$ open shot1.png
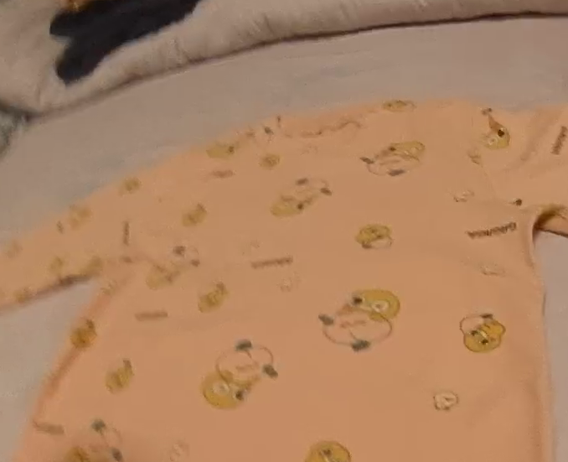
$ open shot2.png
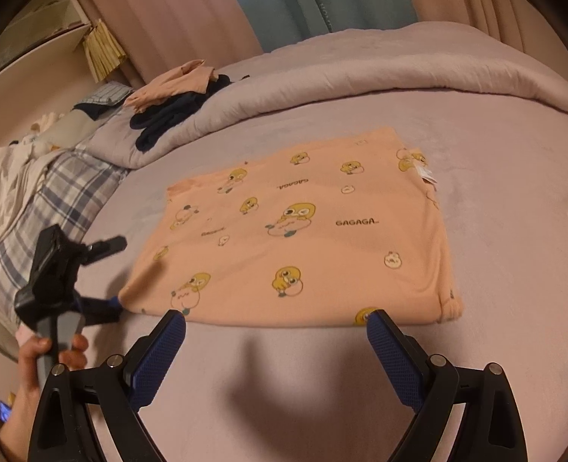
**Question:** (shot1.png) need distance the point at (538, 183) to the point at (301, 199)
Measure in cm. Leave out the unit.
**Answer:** 13.6

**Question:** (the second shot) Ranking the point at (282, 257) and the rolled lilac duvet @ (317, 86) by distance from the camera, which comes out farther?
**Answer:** rolled lilac duvet @ (317, 86)

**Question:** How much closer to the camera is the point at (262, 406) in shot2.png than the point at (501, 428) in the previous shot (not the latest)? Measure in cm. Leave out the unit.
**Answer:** 6.8

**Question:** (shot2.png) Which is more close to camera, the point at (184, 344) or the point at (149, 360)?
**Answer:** point at (149, 360)

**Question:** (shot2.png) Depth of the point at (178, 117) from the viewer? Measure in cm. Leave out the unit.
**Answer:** 40.3

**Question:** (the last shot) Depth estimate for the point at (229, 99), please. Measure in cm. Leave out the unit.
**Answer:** 36.6

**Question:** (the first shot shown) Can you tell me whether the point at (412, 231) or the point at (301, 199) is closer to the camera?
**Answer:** point at (412, 231)

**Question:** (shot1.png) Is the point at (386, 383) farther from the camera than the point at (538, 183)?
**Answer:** No.

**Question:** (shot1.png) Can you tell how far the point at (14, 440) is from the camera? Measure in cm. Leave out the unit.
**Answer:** 25.9

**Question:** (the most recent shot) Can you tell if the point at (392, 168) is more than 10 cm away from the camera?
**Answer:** Yes.

